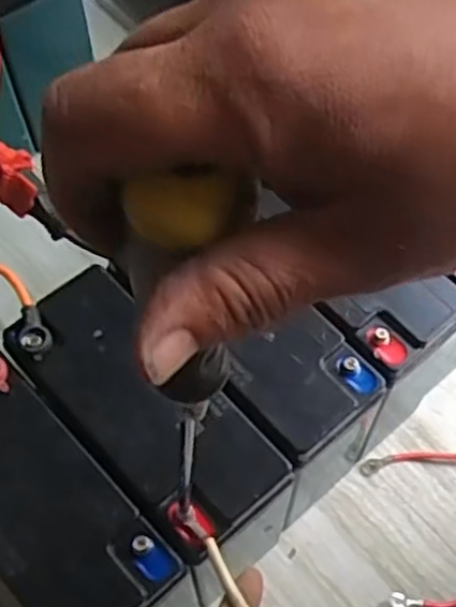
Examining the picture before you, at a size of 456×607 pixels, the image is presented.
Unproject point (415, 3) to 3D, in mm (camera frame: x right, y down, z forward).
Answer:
(39, -61, 160)

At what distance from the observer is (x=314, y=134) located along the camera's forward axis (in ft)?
0.516

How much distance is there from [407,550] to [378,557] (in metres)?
0.023

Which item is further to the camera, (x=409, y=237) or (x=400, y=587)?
(x=400, y=587)

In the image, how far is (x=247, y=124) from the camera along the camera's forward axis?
15.8cm

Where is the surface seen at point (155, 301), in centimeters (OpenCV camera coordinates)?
(-1.6, 0.0, 17.4)

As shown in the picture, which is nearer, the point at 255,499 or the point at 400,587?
the point at 255,499

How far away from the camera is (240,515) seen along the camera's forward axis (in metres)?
0.410

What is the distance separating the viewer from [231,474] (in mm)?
414

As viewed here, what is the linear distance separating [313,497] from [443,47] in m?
0.483

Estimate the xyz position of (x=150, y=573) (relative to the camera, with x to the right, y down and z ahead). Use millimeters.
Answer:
(-41, 142, 395)

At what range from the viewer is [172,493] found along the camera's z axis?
0.411 metres

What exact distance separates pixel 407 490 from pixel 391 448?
36 mm

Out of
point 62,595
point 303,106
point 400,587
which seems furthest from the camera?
point 400,587

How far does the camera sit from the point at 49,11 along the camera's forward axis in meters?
0.751

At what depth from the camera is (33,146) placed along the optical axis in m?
0.744

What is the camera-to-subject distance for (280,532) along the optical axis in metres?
0.577

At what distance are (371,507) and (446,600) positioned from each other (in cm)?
8.8

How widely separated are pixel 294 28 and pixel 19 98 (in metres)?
0.602

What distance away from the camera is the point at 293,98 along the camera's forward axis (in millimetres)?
154

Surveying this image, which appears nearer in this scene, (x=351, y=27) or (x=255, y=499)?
(x=351, y=27)

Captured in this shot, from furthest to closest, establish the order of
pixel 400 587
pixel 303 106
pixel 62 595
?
pixel 400 587
pixel 62 595
pixel 303 106

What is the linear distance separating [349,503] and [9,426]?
0.280 m
